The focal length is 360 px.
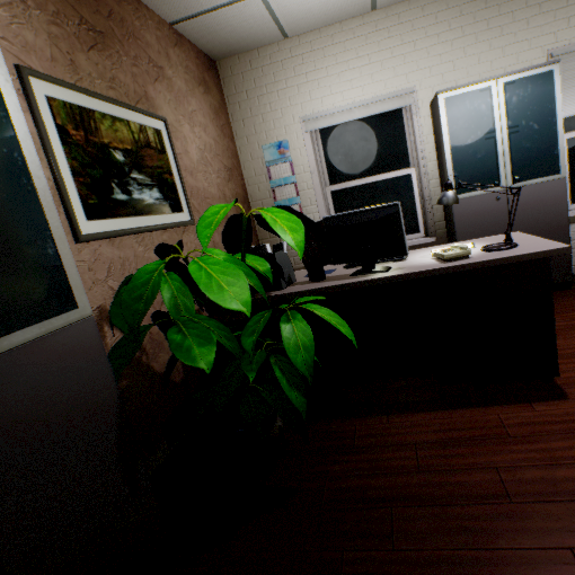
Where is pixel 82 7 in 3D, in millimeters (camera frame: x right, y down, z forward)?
(-1294, -1791, 2406)

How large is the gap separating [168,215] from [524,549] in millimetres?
2877

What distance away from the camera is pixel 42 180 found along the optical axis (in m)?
1.28

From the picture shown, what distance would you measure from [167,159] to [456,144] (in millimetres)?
2739

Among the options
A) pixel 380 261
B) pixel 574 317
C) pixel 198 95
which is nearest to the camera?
pixel 380 261

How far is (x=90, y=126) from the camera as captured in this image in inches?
90.0

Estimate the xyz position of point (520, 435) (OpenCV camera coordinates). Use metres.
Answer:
(1.22, 0.78, 1.80)

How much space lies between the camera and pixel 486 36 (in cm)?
365

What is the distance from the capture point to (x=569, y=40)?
3469 mm

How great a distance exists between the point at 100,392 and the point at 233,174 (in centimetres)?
347

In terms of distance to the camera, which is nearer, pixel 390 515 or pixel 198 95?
pixel 390 515

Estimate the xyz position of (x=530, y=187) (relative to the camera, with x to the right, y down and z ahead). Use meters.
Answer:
(2.43, -1.00, 3.41)

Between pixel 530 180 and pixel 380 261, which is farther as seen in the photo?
pixel 530 180

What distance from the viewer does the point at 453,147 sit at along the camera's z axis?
3.50m

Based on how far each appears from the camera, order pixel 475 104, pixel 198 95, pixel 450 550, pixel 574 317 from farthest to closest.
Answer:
pixel 198 95, pixel 475 104, pixel 574 317, pixel 450 550

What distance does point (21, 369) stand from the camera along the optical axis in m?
1.11

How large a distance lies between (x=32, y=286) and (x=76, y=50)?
6.16 ft

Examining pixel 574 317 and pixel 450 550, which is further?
pixel 574 317

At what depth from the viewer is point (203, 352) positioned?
1577 millimetres

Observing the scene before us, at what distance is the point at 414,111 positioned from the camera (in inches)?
156

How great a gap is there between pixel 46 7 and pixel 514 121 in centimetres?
374

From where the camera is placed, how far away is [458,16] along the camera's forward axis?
367cm

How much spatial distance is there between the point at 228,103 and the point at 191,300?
3.49 meters
